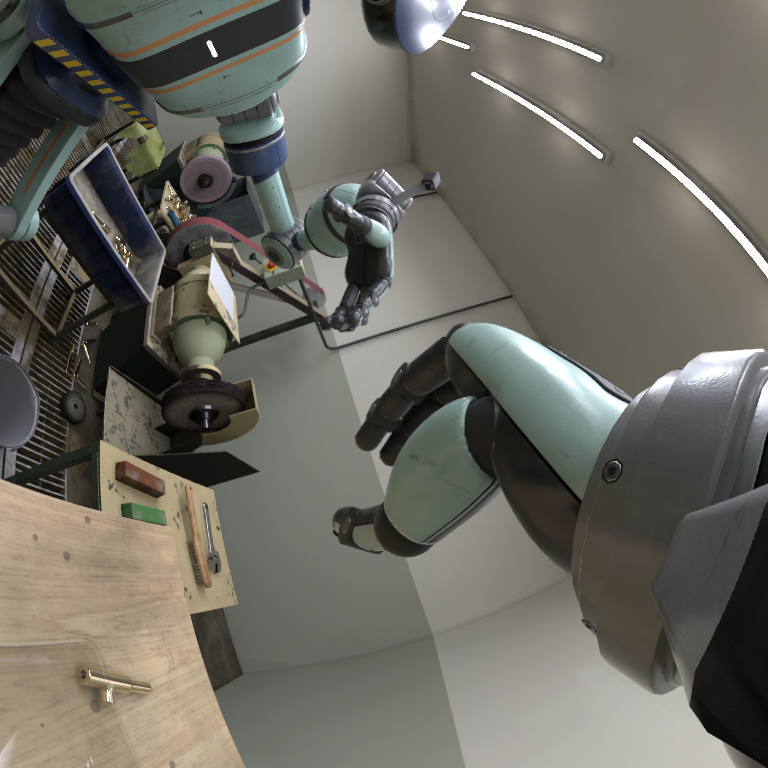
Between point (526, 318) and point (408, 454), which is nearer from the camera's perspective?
point (408, 454)

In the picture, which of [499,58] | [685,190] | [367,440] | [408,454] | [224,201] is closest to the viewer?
[408,454]

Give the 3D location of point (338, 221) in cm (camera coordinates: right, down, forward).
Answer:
(-4.7, -16.7, 34.5)

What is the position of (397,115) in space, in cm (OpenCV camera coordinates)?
(14.1, -280.0, 306.4)

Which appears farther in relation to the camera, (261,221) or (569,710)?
(261,221)

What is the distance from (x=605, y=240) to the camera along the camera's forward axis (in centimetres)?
145.0

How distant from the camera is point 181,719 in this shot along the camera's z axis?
26.4 centimetres

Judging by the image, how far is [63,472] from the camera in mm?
1029

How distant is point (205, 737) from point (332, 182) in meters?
4.240

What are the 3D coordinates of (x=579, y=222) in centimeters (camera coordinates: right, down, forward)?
(102.7, -84.8, 158.4)

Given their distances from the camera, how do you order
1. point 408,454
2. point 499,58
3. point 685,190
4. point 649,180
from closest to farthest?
point 408,454 < point 685,190 < point 649,180 < point 499,58

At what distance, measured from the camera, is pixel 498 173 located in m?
2.128

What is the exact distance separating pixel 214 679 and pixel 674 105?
10.801 feet

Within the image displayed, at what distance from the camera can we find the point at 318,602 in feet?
5.957

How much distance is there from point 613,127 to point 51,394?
8.700 ft

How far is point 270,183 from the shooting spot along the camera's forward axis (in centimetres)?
56.8

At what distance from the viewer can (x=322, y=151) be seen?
3.223m

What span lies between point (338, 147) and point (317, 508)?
3.439 m

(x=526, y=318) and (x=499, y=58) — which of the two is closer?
(x=499, y=58)

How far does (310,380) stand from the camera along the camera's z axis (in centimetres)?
245.9

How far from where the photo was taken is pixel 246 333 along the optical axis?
2690 mm

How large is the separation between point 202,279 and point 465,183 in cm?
227.7

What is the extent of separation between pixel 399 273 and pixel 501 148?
1.275m
